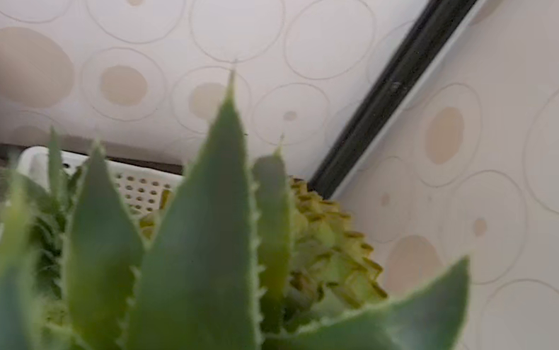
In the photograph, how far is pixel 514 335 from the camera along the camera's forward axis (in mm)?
446

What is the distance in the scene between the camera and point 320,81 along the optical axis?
0.641 m

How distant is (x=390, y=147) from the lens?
66.1cm

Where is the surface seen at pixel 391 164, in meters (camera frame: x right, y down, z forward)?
(0.138, -0.008, 0.651)

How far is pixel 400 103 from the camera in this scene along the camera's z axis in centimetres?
64.5

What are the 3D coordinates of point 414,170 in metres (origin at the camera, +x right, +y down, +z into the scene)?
(0.155, 0.000, 0.609)

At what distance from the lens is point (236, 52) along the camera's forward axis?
0.588m

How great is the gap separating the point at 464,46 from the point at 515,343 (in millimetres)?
292

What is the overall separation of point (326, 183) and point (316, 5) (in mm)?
264

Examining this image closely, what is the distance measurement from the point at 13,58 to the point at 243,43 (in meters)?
0.266

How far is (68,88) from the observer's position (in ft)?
1.889

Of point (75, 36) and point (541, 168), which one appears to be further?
point (75, 36)

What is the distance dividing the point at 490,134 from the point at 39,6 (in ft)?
1.550

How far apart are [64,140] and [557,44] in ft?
1.823

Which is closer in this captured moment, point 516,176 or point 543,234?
point 543,234

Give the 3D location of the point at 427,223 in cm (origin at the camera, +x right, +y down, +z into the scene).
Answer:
(16.3, 5.6, 57.4)

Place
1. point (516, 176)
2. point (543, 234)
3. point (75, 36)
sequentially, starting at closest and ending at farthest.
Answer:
point (543, 234)
point (516, 176)
point (75, 36)

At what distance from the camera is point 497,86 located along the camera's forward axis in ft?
1.700

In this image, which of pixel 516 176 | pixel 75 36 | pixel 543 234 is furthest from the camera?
pixel 75 36

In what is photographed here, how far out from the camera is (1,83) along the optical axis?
55.2 centimetres

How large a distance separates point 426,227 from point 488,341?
0.142 m

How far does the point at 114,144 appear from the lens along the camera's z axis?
0.656 meters
